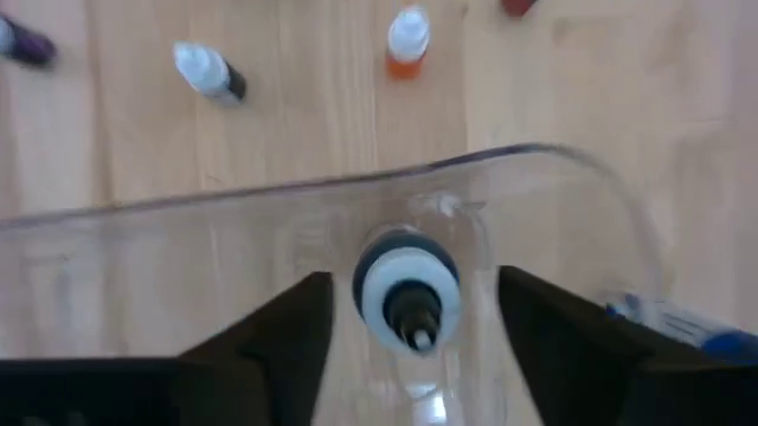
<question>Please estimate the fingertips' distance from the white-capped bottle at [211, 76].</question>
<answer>About 12.2 cm.</answer>
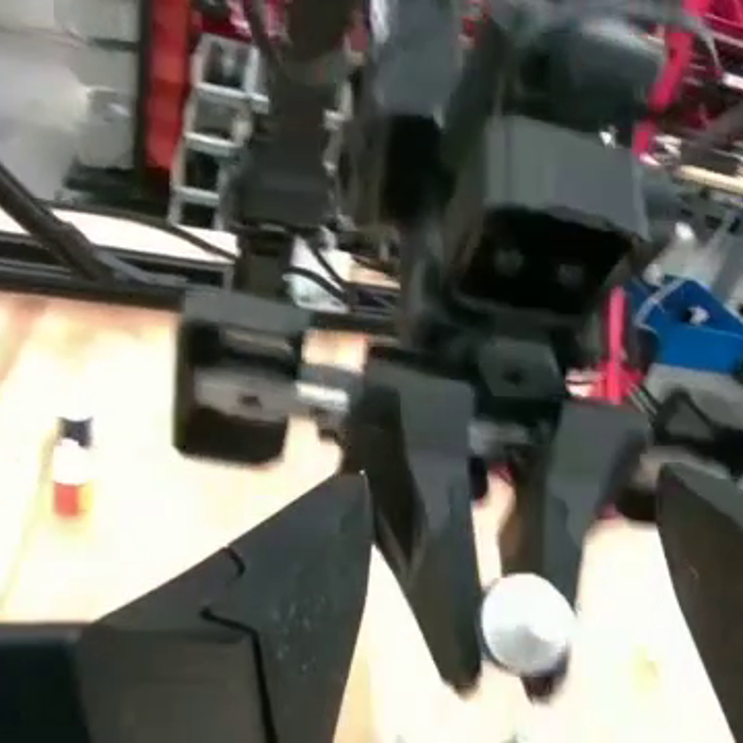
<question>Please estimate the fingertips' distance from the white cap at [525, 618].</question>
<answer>About 4.7 cm.</answer>
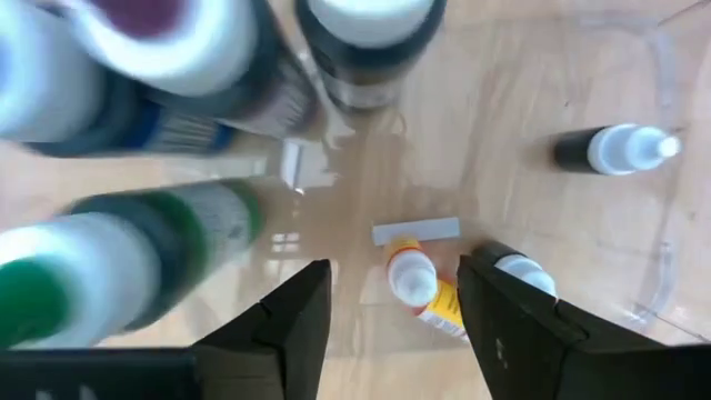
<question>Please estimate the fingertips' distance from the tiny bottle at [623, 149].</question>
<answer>About 8.9 cm.</answer>
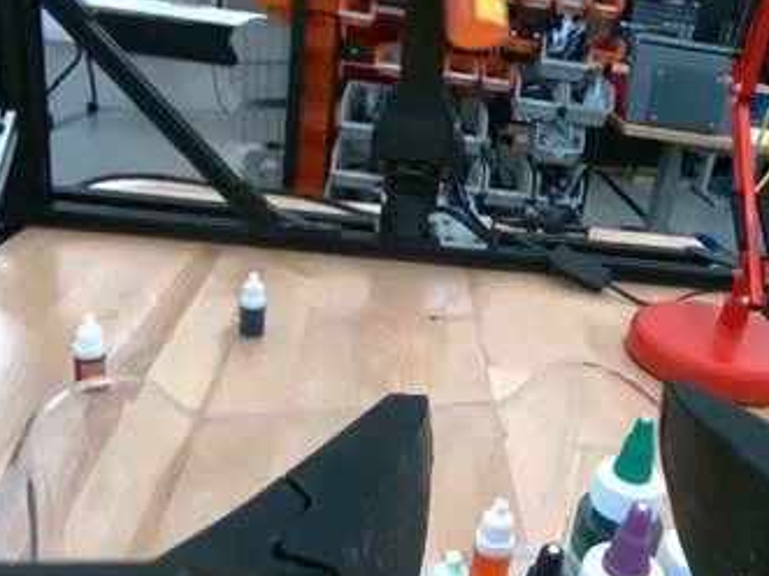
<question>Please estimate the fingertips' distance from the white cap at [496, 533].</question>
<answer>About 26.2 cm.</answer>
